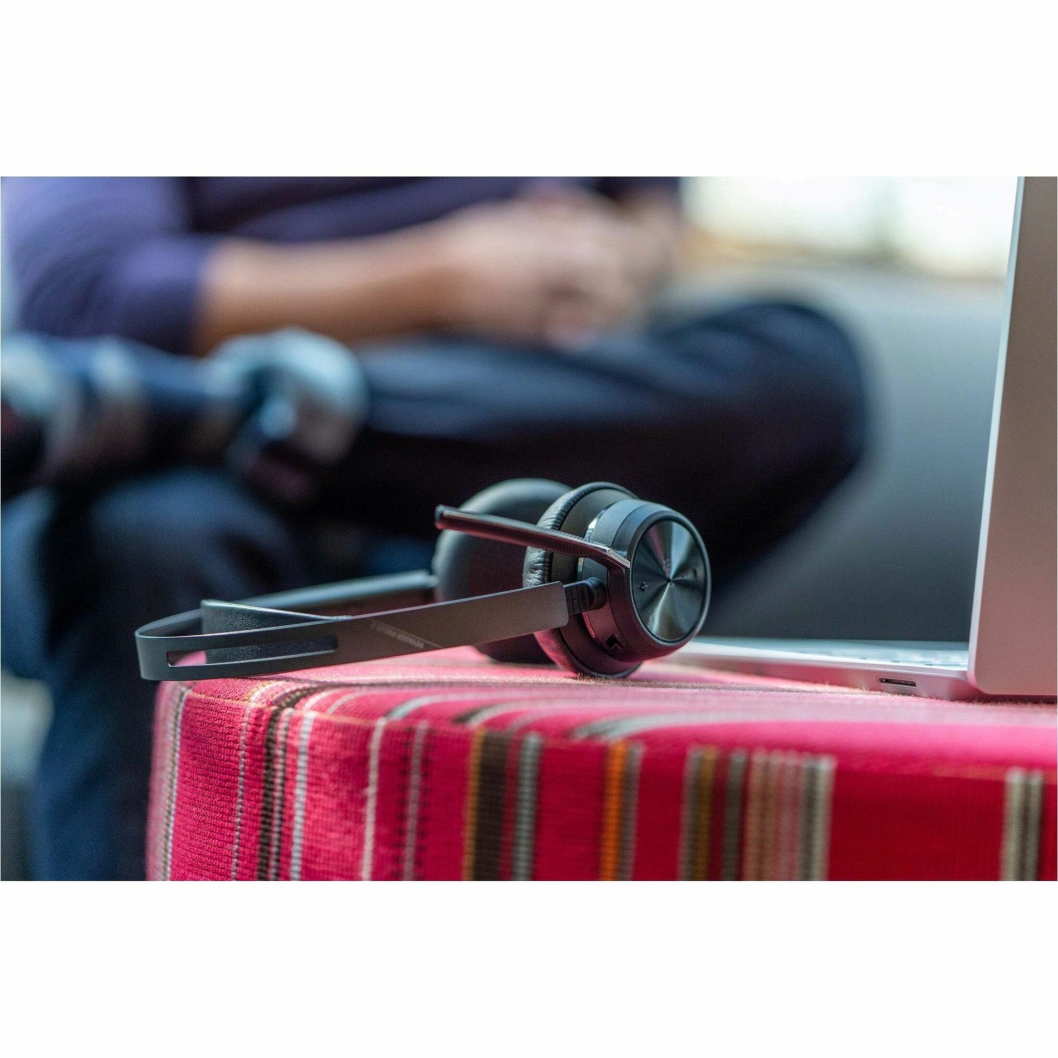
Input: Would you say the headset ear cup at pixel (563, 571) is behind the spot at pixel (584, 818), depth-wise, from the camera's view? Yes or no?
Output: Yes.
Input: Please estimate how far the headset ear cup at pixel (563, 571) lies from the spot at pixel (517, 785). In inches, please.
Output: 3.9 inches.
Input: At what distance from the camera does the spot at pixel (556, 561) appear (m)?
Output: 0.465 meters.
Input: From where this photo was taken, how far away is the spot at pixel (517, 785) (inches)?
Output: 15.1 inches.
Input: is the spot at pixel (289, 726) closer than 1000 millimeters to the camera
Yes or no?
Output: Yes.
